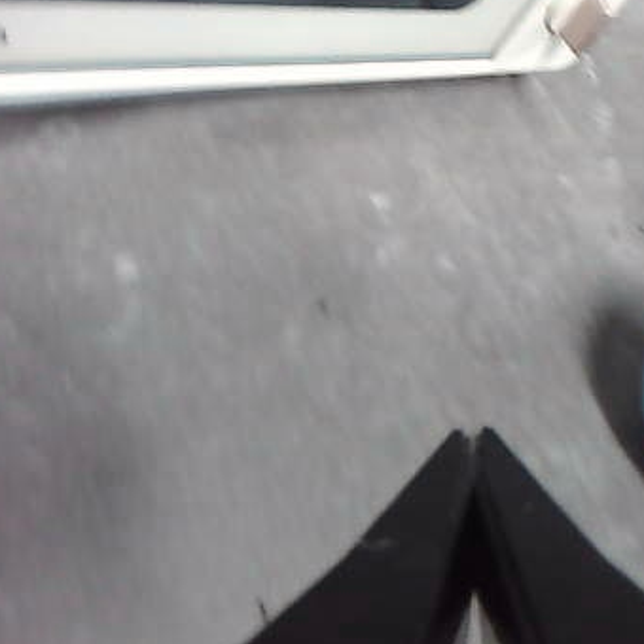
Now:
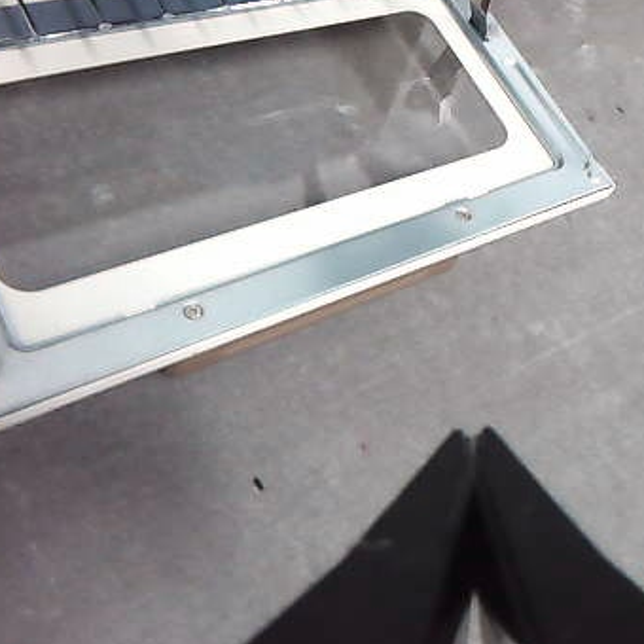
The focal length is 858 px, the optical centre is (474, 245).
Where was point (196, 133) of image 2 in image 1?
[224, 208]
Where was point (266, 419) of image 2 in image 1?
[271, 534]
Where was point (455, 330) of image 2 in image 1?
hidden
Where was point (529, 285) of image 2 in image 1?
[547, 405]
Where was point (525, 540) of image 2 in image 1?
on the gripper
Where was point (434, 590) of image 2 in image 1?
on the gripper
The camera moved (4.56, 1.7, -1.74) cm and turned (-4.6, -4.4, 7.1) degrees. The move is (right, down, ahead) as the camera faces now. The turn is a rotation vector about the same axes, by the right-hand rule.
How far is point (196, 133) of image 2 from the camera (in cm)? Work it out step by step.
Match in image 1: (224, 208)
Lens distortion: small
Corrected for the turn = (224, 208) rotated by (4.6, 4.4, -7.1) degrees = (286, 167)
Parallax in x = 286 − 196 = 90 px
Pixels from centre = 286 − 474 = -188 px
Depth = (focal length × move right − pixels from centre × move ahead) / parallax = (858 × 4.56 − (-188) × (-1.74)) / 90 = (3912.48 − 327.12) / 90 = 3585.36 / 90 = 39.8 cm
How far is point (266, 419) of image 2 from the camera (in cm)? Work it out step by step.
Match in image 1: (271, 534)
Lens distortion: small
Corrected for the turn = (271, 534) rotated by (4.6, 4.4, -7.1) degrees = (375, 474)
Parallax in x = 375 − 266 = 109 px
Pixels from centre = 375 − 474 = -99 px
Depth = (focal length × move right − pixels from centre × move ahead) / parallax = (858 × 4.56 − (-99) × (-1.74)) / 109 = (3912.48 − 172.26) / 109 = 3740.22 / 109 = 34.3 cm
